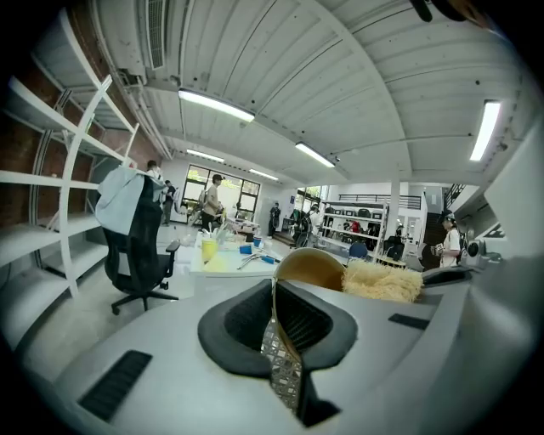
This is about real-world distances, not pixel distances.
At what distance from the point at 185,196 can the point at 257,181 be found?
3.048 metres

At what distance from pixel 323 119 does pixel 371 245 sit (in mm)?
3176

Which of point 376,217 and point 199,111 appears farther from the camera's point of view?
point 376,217

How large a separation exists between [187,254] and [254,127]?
10.015 ft

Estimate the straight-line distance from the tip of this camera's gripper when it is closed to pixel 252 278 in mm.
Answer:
574

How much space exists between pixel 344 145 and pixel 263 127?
1.806 m

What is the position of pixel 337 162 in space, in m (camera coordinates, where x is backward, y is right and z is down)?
(-3.263, 1.848, -1.535)

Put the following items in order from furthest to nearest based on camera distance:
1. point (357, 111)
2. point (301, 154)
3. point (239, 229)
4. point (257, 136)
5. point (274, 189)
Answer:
point (274, 189) → point (301, 154) → point (257, 136) → point (357, 111) → point (239, 229)

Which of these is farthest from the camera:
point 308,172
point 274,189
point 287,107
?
point 274,189

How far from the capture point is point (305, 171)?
4380 mm

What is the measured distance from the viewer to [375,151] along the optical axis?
86.89 inches

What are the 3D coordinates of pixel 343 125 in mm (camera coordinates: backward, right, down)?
(-1855, 1301, -1658)

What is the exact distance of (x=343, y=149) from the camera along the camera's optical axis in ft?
8.541

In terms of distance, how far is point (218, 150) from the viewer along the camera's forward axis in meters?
3.454

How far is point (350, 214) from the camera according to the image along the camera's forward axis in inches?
130.41

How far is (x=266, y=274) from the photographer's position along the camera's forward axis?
25.43 inches

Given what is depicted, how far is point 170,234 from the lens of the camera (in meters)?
2.990

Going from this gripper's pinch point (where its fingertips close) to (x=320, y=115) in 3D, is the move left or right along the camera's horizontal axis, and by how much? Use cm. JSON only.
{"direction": "right", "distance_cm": 83.3}

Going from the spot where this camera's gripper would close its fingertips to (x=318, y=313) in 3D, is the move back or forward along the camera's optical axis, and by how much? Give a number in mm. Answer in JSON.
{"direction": "back", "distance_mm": 49}

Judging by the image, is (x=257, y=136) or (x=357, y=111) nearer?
(x=357, y=111)

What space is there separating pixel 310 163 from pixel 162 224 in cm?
518.8

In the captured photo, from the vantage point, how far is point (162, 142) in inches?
101.53

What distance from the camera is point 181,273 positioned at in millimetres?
1578

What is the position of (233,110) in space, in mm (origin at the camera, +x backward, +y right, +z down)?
(-1568, -582, -1598)

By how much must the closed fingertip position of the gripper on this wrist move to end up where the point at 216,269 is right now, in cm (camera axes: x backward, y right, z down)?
(-42.2, -26.1, 18.9)

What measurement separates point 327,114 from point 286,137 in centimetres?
93.7

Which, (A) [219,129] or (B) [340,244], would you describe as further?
(B) [340,244]
